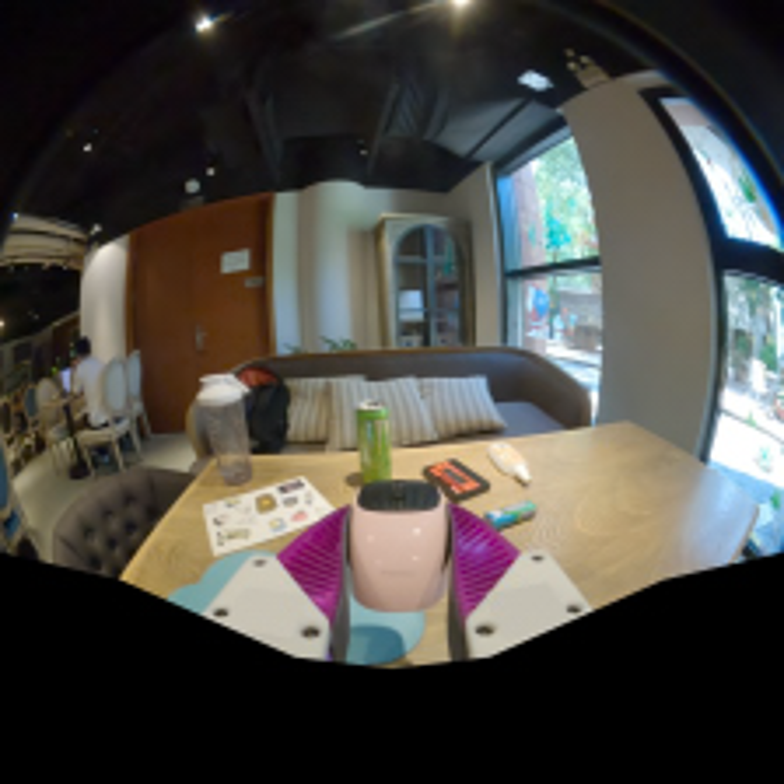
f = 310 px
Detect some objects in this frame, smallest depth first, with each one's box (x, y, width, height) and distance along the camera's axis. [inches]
light blue mat: [168, 550, 256, 115]; 9.2 in
teal tube: [483, 500, 53, 28]; 15.9 in
sticker sheet: [203, 476, 129, 80]; 18.8 in
green beverage can: [357, 402, 35, 81]; 20.0 in
black and orange cassette: [424, 458, 66, 46]; 20.8 in
white glue bottle: [486, 441, 46, 42]; 23.0 in
striped pillow: [326, 378, 112, 74]; 50.3 in
striped pillow: [416, 378, 92, 60]; 52.8 in
black backpack: [245, 368, 45, 87]; 53.0 in
striped pillow: [284, 378, 48, 66]; 56.5 in
brown leather sofa: [186, 346, 406, 112]; 58.3 in

